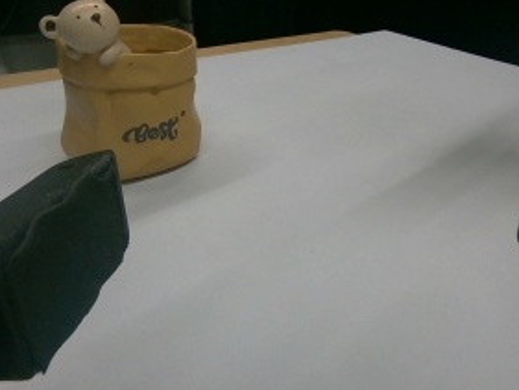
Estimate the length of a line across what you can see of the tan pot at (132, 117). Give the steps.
Real span ≈ 6.9 cm
Opposite edges: (67, 105), (193, 99)
Apparent span = √((193 - 67)² + (105 - 99)²) = 126 px
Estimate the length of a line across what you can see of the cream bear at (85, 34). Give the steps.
Real span ≈ 2.8 cm
Opposite edges: (66, 48), (115, 14)
Apparent span = √((115 - 66)² + (48 - 14)²) = 60 px
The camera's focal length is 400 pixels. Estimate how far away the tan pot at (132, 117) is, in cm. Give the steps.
Distance from the camera = focal length · real span / apparent span = 400 · 6.9 / 126 = 21.9 cm
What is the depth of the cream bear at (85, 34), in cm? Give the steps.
Distance from the camera = focal length · real span / apparent span = 400 · 2.8 / 60 = 18.7 cm
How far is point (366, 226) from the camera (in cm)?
22.8
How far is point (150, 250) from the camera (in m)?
0.197
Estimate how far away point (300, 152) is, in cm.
29.8
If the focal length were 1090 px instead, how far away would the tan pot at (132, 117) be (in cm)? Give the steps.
Distance from the camera = focal length · real span / apparent span = 1090 · 6.9 / 126 = 59.7 cm
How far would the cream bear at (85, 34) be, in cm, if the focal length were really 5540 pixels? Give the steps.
Distance from the camera = focal length · real span / apparent span = 5540 · 2.8 / 60 = 258.5 cm
